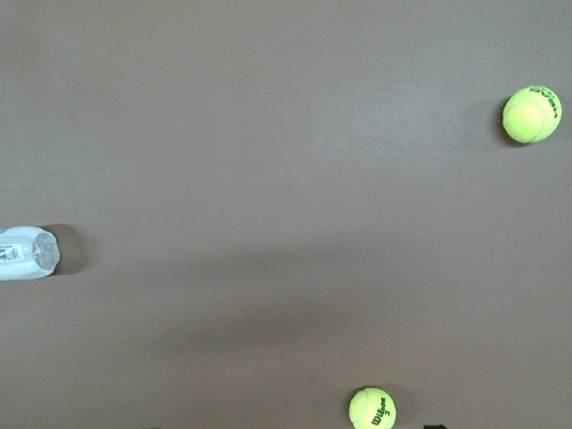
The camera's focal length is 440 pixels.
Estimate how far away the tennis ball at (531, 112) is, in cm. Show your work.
Actual span ≈ 6.5 cm
Edge pixels: (520, 90), (544, 138)
Apparent span = sqrt((544 - 520)^2 + (138 - 90)^2) = 54 px
Depth = focal length * actual span / apparent span = 440 * 6.5 / 54 = 53.0 cm
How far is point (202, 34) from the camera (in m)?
0.579
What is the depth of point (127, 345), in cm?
68.6
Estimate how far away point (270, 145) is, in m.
0.605
